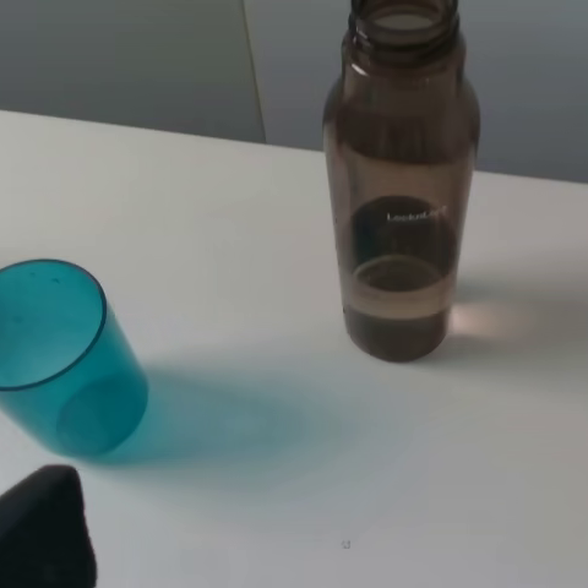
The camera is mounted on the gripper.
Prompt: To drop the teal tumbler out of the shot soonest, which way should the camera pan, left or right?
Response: right

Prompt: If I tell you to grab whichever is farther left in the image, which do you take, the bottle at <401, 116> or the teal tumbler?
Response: the teal tumbler

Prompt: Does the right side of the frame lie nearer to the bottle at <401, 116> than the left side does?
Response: yes

